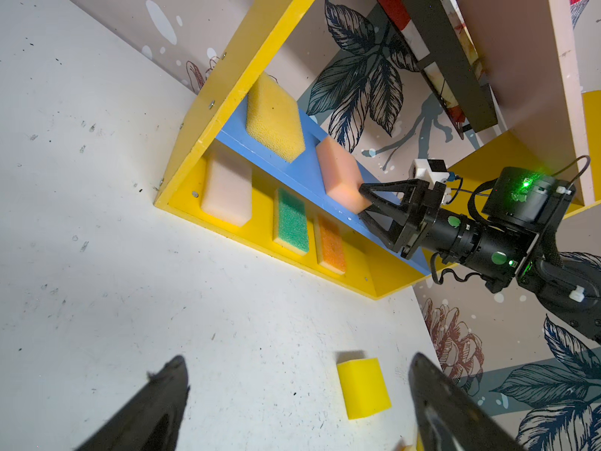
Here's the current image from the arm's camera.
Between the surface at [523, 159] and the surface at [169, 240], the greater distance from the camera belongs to the surface at [523, 159].
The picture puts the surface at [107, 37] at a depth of 40.1 centimeters.
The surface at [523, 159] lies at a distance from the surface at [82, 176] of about 69.9 centimeters.
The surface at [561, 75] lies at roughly 23.9 centimeters from the camera.
